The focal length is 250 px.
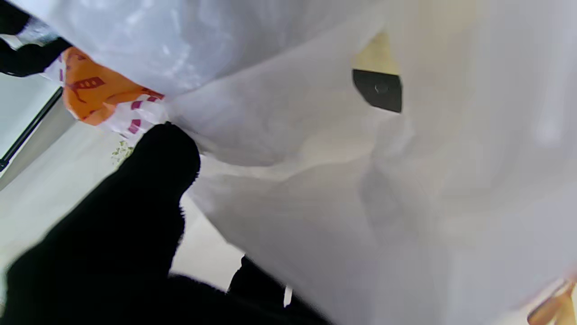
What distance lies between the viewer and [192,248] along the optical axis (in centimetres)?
41.3

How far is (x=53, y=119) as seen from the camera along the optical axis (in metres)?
0.605

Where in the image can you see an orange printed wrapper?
[92, 96]

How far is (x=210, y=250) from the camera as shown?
402 millimetres

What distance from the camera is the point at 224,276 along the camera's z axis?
376 millimetres

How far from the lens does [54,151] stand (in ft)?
1.947
